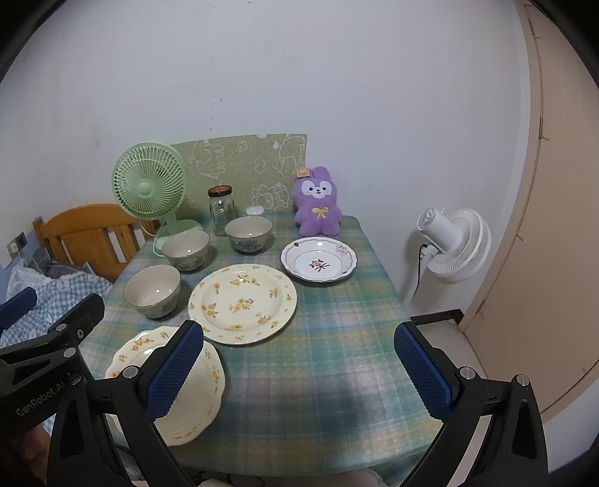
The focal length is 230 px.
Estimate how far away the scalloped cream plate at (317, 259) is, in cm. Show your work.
Actual size ≈ 17.4 cm
Edges: (280, 259), (356, 259)
Apparent size = 356 - 280 = 76 px
Distance from the camera = focal length × actual size / apparent size = 230 × 17.4 / 76 = 52.7 cm
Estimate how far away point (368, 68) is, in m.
0.51
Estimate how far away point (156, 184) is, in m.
0.46
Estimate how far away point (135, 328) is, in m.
0.37
